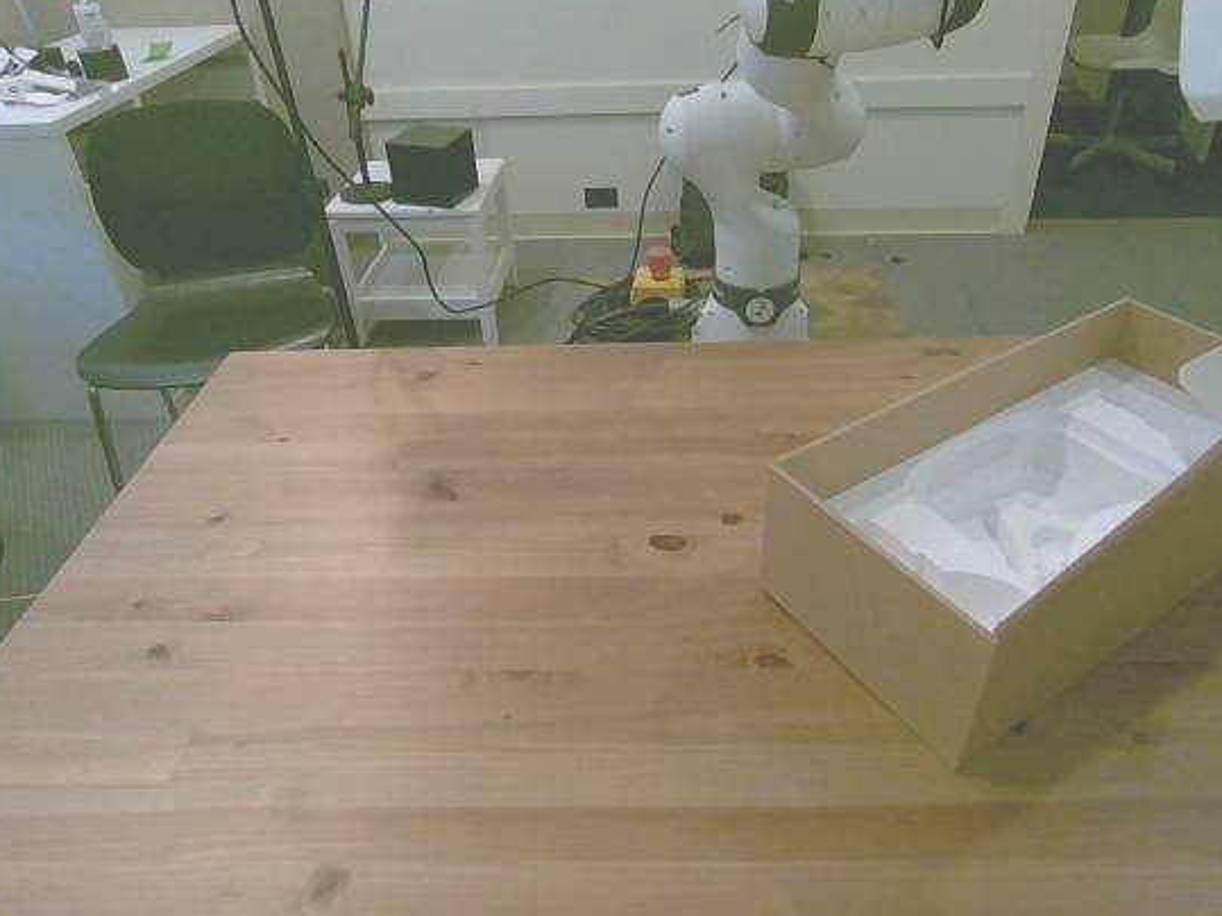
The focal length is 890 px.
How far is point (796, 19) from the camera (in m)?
0.725
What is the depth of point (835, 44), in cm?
75.7
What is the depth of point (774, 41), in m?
0.749
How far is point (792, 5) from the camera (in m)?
0.718
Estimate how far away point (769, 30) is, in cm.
74.2
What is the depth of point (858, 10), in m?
0.727
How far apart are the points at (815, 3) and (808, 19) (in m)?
0.013
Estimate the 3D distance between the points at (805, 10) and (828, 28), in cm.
2.9
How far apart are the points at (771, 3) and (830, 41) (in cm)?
6.5
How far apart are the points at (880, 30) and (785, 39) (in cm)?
8.1
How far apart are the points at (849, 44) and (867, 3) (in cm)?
4.0
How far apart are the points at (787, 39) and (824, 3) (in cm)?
4.0
